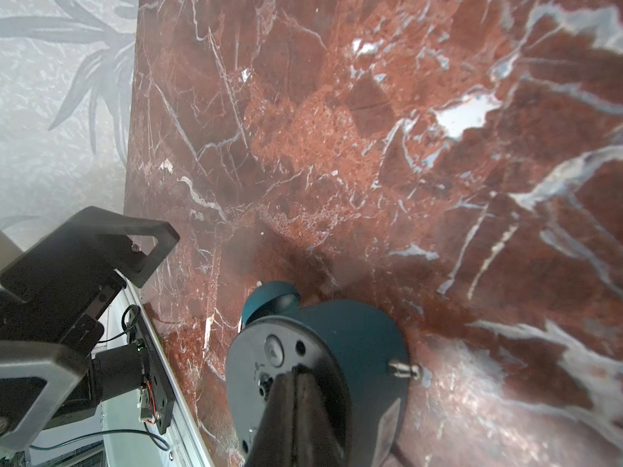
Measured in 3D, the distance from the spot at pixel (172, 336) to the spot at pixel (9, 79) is 47 cm.
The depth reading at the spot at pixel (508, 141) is 10 cm.
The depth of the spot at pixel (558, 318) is 9 cm.
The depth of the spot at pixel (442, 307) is 12 cm.
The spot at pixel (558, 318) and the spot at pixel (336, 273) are 9 cm apart.
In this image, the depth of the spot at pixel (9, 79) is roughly 39 cm.
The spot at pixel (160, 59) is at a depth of 35 cm.
